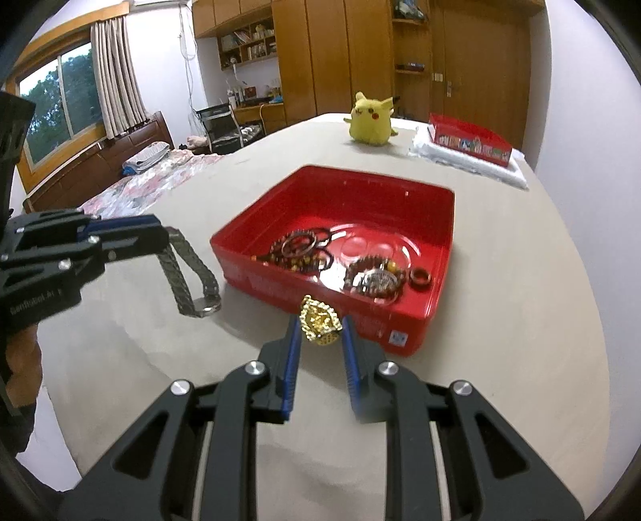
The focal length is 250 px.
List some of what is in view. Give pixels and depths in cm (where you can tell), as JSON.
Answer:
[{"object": "small brown ring", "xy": [421, 277]}, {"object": "metal pendant", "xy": [377, 281], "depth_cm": 27.5}, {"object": "gold ornament", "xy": [321, 319], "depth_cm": 12.5}, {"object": "beige table", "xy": [501, 281], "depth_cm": 26.7}]

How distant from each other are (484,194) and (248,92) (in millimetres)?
3389

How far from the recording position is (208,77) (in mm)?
2271

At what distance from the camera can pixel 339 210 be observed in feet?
1.325

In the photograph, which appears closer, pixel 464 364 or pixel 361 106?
pixel 464 364

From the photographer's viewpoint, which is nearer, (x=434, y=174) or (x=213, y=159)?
(x=434, y=174)

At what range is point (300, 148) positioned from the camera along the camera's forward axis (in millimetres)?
667

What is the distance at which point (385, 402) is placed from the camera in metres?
0.068

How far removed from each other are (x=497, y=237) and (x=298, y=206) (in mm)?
343

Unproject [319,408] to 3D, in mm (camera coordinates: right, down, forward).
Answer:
(-2, 126, 187)

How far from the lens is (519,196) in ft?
1.436

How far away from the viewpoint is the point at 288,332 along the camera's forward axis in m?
0.106

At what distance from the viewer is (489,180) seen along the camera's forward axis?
0.489 meters

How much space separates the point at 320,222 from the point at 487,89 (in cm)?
258.3

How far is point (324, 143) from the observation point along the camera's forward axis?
689 millimetres

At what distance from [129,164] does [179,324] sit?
2322 millimetres

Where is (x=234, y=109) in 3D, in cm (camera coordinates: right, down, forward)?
(-103.6, -182.1, 237.2)

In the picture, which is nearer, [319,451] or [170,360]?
[319,451]
